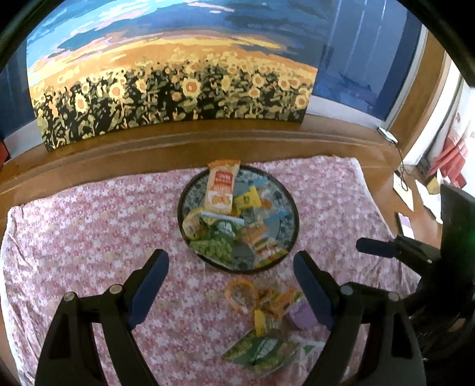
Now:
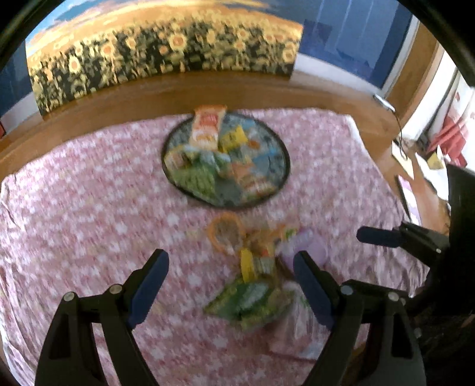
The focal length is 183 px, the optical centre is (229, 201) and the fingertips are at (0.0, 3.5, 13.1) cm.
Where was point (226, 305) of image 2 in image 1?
[242, 355]
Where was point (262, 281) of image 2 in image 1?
[272, 337]
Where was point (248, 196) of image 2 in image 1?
[260, 261]
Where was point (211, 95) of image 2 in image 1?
[225, 148]
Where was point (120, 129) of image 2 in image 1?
[133, 180]
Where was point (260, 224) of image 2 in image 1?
[270, 284]
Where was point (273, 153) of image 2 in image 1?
[284, 212]
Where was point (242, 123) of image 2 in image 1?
[254, 179]
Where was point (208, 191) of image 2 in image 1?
[225, 257]
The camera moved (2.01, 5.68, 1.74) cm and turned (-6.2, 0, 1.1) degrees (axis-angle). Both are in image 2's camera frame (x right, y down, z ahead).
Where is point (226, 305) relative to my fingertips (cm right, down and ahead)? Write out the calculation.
In image 1: (242, 355)
Lens distortion: too large to triangulate
Depth by eye: about 14.0 cm
Right of the camera: about -0.3 cm
Down from the camera: about 9.0 cm
From the fingertips = (right, down, depth) - fingertips = (-0.3, 9.0, 14.0) - (0.0, 3.5, 13.1) = (-0.3, 5.5, 0.9) cm
Between the fingers? no
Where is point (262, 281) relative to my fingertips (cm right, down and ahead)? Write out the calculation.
In image 1: (272, 337)
Lens distortion: too large to triangulate
Depth by eye: about 16.0 cm
Right of the camera: about 3.2 cm
Down from the camera: about 7.7 cm
From the fingertips = (right, down, depth) - fingertips = (3.2, 7.7, 16.0) - (0.0, 3.5, 13.1) = (3.2, 4.2, 2.9) cm
Between the fingers? no
